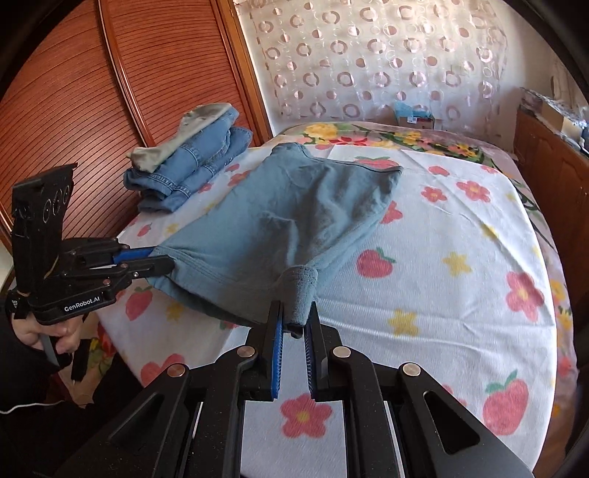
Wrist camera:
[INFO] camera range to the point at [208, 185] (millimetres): 433
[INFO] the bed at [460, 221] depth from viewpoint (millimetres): 220
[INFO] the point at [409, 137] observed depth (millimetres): 1071
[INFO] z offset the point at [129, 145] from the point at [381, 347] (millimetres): 482
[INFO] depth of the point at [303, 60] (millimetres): 1511
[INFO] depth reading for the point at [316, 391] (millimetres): 70
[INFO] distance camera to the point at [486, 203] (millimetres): 228
